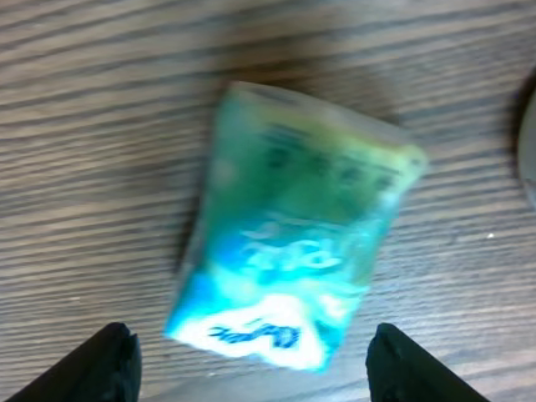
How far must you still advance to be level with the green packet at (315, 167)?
Around 2.1 centimetres forward.
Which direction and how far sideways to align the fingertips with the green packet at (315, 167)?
1.9 centimetres to the right to line up with the green packet at (315, 167).
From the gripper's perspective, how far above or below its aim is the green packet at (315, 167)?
Estimate: 3.7 centimetres up.
